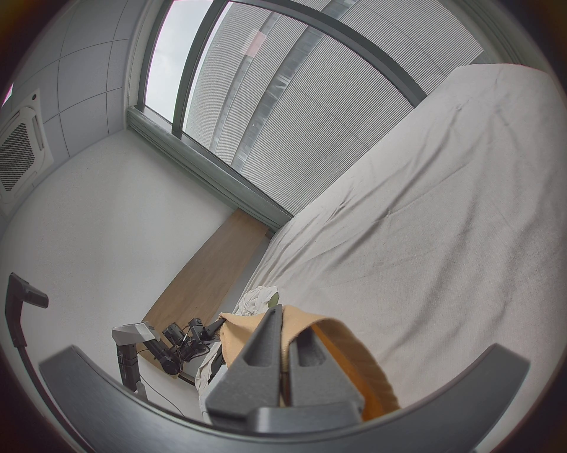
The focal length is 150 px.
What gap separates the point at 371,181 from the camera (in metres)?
0.534

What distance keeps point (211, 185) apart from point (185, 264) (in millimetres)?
811

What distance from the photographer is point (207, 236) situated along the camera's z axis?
129.7 centimetres

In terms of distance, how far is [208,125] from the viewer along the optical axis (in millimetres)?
1217

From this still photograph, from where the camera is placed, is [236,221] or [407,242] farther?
[236,221]

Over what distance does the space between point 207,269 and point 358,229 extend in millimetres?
1099

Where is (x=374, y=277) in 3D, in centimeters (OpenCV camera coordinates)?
(18.5, 10.2, 27.3)

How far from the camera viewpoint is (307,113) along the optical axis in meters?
0.913

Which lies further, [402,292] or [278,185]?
[278,185]

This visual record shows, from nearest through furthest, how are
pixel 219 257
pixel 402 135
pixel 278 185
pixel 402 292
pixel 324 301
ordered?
pixel 402 292
pixel 324 301
pixel 402 135
pixel 219 257
pixel 278 185

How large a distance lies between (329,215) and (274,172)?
31.87 inches

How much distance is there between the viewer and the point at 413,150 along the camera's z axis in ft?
1.261

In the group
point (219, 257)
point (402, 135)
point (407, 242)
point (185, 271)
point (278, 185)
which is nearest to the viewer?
point (407, 242)

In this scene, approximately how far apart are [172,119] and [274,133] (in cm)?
131.2

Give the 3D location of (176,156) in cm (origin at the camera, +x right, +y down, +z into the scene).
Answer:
(-110.6, -72.8, 130.1)

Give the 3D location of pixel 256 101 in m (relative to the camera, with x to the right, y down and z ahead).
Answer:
(-0.205, -0.956, 0.960)

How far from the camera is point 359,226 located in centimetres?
43.0

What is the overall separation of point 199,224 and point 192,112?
113.9cm

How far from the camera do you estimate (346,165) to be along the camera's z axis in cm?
103.3

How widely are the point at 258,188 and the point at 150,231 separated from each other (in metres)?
1.062

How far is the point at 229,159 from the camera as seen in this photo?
139.6 cm

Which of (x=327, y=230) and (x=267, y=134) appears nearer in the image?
(x=327, y=230)

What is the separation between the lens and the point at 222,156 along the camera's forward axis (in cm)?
140.2
